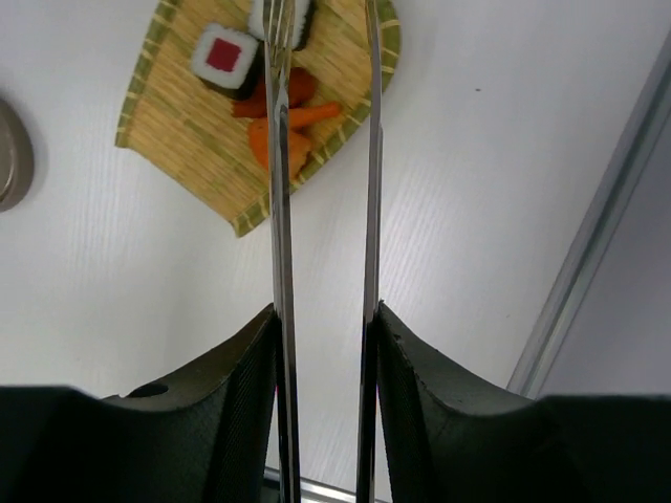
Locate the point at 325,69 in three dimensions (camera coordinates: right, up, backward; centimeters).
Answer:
(-0.7, 14.2, -31.3)

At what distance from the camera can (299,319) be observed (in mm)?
378

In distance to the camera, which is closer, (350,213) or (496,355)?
(350,213)

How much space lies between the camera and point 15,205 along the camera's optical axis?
0.367 metres

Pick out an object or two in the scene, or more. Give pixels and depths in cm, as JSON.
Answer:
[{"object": "food", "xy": [224, 57], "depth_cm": 28.8}, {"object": "mat", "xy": [177, 136], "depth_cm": 32.4}]

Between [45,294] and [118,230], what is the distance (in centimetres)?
10.5

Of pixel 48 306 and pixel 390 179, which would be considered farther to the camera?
pixel 48 306

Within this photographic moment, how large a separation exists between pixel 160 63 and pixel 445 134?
0.742 ft

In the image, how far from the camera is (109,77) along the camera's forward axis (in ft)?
1.100

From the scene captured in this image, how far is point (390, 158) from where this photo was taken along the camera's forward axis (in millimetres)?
336

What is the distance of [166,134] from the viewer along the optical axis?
12.71 inches

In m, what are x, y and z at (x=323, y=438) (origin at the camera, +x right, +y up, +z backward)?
(-0.012, -0.184, -0.409)

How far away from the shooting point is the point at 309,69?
31.6 centimetres

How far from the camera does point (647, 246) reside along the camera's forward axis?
0.333 meters

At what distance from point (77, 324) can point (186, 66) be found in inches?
10.45

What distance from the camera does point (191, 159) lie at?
327 mm

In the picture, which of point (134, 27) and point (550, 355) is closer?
point (134, 27)

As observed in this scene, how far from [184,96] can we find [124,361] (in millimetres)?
259
